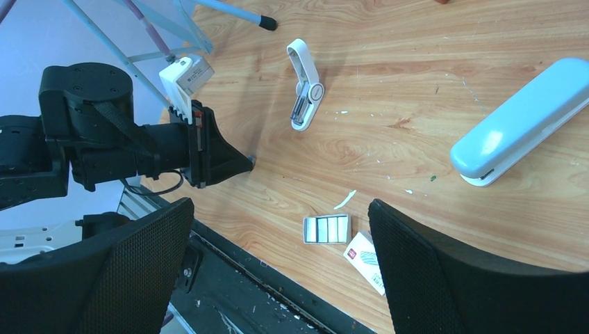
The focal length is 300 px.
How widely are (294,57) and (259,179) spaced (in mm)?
177

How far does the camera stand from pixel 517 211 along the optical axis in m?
0.230

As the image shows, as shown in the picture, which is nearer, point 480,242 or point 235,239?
point 480,242

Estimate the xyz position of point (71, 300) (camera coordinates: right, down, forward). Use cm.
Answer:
(-5.1, 3.1, 6.8)

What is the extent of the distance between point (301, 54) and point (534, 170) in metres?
0.249

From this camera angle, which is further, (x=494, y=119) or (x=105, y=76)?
(x=105, y=76)

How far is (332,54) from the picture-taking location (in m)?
0.394

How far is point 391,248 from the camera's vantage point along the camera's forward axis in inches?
4.55

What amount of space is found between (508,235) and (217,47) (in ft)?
1.879

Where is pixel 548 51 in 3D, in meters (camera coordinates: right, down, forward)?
(0.208, -0.092, 0.240)

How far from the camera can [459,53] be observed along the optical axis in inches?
11.27

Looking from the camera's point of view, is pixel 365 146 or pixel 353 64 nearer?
pixel 365 146

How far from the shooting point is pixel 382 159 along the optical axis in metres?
0.316

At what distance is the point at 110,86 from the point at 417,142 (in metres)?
0.293

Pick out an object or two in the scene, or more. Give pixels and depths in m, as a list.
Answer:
- white printed box (368, 261): 0.282 m
- light blue stapler (521, 122): 0.203 m

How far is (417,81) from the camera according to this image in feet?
1.014

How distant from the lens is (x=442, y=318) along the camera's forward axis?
0.077 metres

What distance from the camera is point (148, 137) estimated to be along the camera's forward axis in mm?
324
